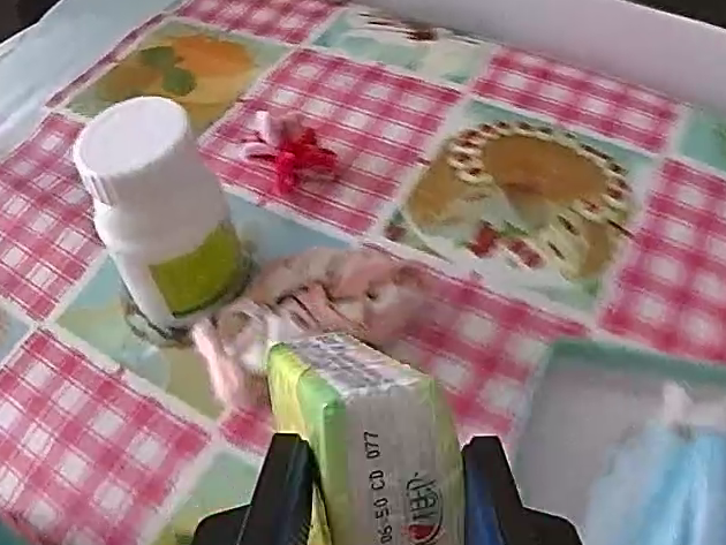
Operator: Edge to edge, how wide is the white screw-capped plastic jar at pixel 163,207? Roughly is fine. Don't use digits.
Robot: Six centimetres.
